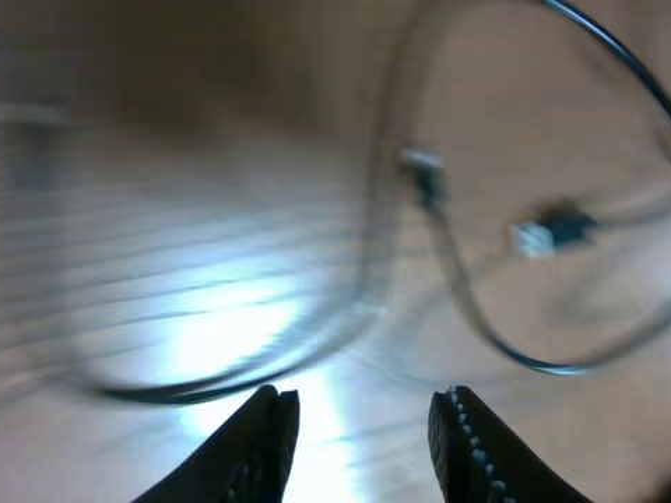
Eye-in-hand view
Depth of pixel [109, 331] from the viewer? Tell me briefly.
The camera is 16.9 cm from pixel [109, 331].
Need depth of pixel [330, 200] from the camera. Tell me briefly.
That's 17.7 cm.
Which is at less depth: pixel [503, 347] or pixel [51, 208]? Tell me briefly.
Pixel [51, 208] is closer to the camera.
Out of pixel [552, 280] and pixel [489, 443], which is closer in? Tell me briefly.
Looks like pixel [489, 443].
